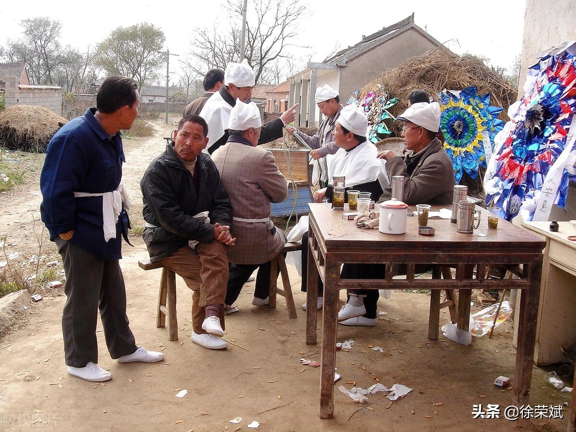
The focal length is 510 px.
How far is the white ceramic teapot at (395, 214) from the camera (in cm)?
267.0
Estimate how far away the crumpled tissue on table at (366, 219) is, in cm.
290.8
